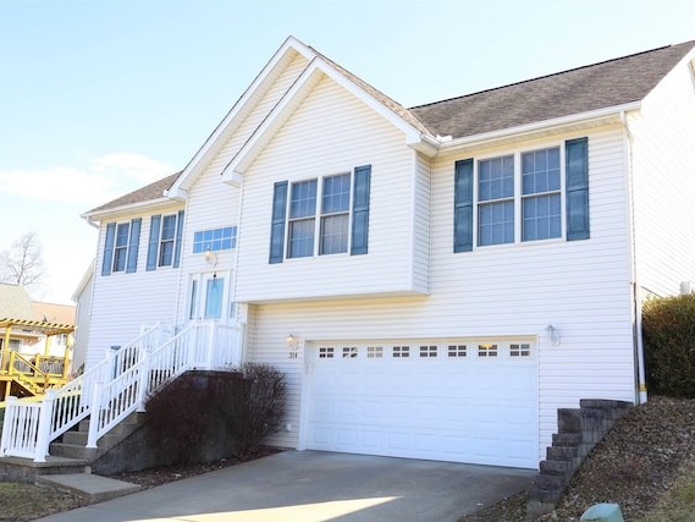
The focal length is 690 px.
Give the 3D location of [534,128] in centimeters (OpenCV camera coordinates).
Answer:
(323, -228, 1189)

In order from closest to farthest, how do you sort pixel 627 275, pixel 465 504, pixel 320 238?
1. pixel 465 504
2. pixel 627 275
3. pixel 320 238

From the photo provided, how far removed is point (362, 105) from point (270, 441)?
725 centimetres

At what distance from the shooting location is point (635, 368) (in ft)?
35.5

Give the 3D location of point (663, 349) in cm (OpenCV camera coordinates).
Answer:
(501, 139, 1086)

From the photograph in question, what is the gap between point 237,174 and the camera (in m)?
15.3

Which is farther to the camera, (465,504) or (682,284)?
(682,284)

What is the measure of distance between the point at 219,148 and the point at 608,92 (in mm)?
9058

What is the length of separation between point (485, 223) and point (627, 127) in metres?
2.89

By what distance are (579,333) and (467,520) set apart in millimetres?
4277

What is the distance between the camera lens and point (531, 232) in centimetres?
1211

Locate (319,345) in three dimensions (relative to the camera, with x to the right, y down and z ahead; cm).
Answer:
(-60, 180, 1470)

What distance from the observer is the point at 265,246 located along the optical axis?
48.0ft

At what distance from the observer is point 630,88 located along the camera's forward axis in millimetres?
12170

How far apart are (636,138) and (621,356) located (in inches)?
159

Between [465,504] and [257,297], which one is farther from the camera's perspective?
[257,297]

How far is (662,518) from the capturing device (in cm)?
710

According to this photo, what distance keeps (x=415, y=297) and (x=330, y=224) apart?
2306 mm

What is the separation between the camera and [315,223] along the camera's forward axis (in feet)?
46.0

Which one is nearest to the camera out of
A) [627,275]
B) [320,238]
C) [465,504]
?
[465,504]

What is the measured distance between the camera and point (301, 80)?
1438 centimetres

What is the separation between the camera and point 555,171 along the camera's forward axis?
39.6 ft

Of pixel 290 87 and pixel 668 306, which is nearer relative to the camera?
pixel 668 306
